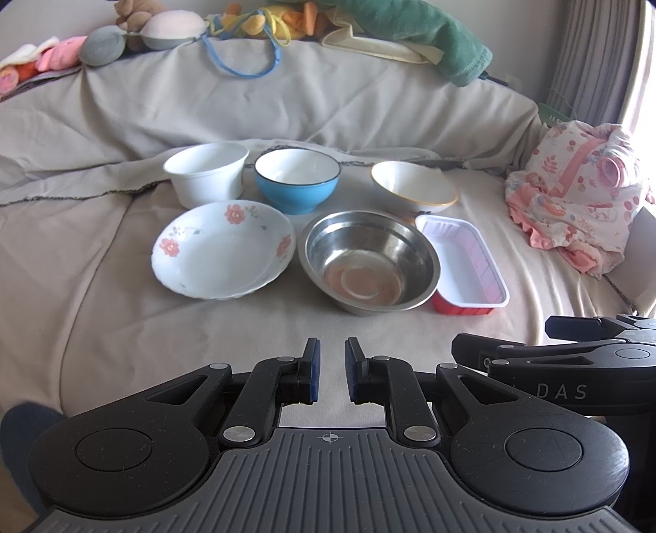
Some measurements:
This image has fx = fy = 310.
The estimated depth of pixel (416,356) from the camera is 33.5 centimetres.
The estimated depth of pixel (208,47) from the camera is 49.3 centimetres.
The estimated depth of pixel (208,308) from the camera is 34.1 centimetres.
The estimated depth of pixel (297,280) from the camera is 38.9 centimetres.
